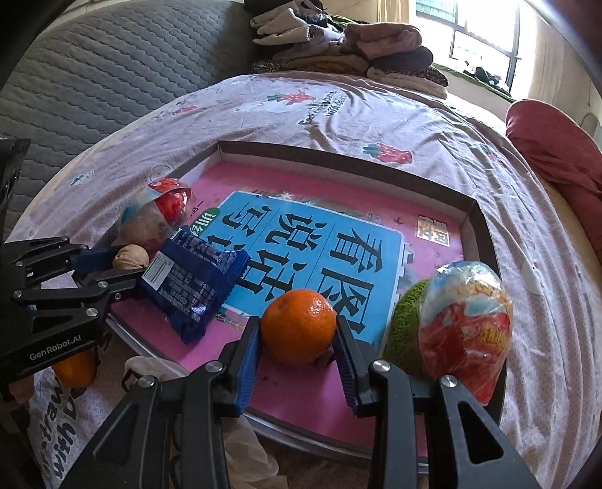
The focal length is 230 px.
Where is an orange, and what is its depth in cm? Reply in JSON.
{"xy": [300, 321], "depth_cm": 9.9}
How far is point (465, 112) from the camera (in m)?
0.546
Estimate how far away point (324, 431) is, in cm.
9.4
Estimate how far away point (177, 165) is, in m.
0.256
